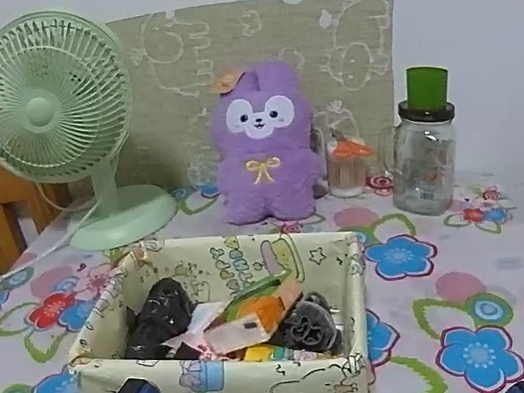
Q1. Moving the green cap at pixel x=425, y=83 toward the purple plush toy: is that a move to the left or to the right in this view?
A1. left

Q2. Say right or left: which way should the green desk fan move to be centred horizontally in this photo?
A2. right

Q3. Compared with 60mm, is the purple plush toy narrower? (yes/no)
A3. no

